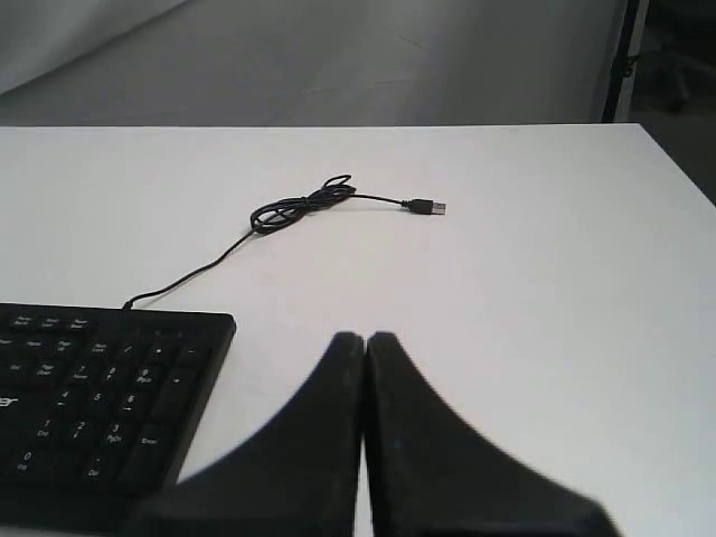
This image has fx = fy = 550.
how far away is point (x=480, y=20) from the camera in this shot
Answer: 103.1 cm
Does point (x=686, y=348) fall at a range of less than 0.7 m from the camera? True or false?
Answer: True
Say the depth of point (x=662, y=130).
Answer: 242.8 cm
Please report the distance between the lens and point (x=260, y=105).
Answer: 109.0 cm
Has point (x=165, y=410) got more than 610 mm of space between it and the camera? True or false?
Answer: False
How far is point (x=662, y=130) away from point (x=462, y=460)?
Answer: 275.7 cm
